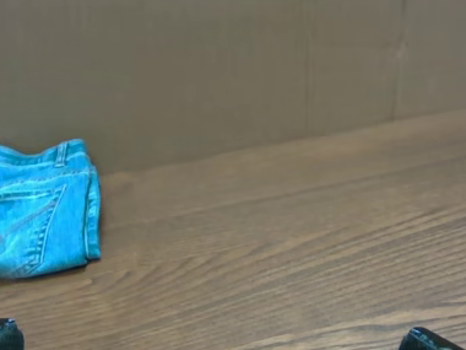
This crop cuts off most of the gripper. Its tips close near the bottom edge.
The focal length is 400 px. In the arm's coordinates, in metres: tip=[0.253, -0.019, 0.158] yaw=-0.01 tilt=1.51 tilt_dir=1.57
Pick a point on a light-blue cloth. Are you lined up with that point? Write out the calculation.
Light-blue cloth: pixel (4, 220)
Where the gripper would land if it went straight down: below the picture
Offset right in the picture: about -0.259 m
Offset up in the picture: about 0.313 m
Picture right, in the arm's axes = (cos(yaw), sin(yaw)) = (cos(-0.01), sin(-0.01)) = (1.000, -0.010)
Picture up, in the arm's axes = (-sin(yaw), cos(yaw)) = (0.010, 1.000)
Move = offset right * picture right + offset up * picture up = -0.259 * (1.000, -0.010) + 0.313 * (0.010, 1.000) = (-0.256, 0.316) m
Target = tip + move = (0.253, -0.019) + (-0.256, 0.316) = (-0.003, 0.297) m
Distance to move = sqrt((-0.256)^2 + 0.316^2) = 0.407 m
Lined up (within 0.02 m)? 0.407 >= 0.02, so no
